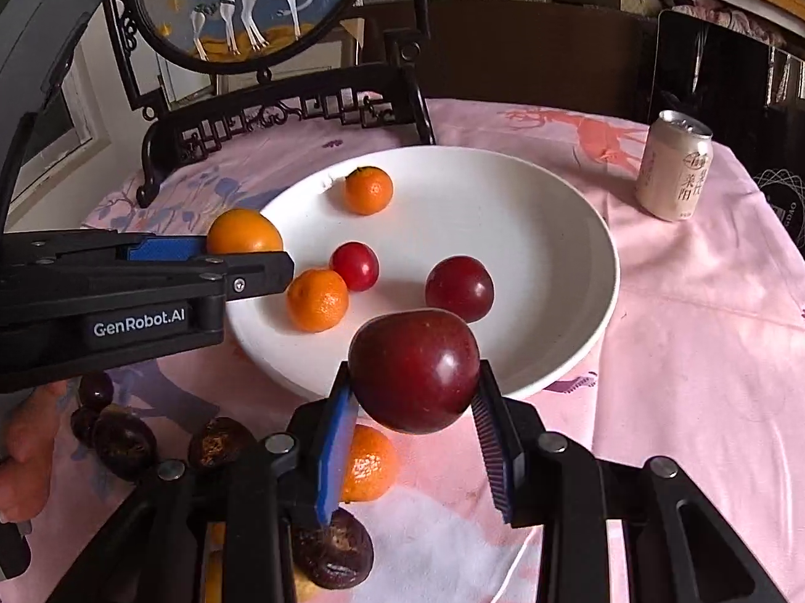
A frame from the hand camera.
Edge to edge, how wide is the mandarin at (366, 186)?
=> 3.8 cm
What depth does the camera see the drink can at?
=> 24.9 cm
